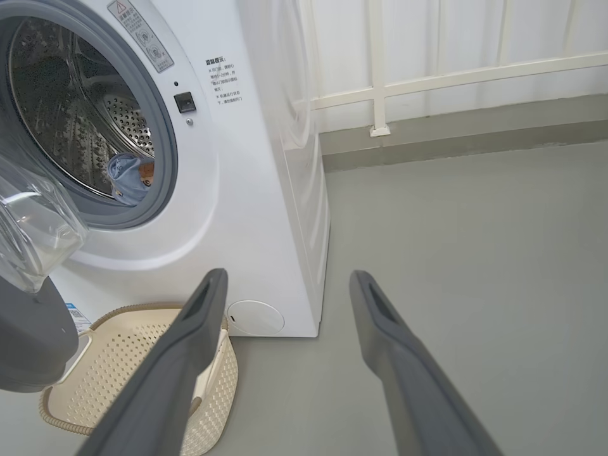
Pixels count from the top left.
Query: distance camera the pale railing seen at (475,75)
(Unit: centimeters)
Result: 102.7 cm
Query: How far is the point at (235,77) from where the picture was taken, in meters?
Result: 0.316 m
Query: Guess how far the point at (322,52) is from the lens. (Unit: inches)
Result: 40.4 in
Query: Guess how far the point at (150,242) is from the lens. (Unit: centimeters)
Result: 48.8 cm
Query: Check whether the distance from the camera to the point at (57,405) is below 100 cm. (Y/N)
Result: Y
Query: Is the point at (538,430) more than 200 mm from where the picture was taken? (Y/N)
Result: Y
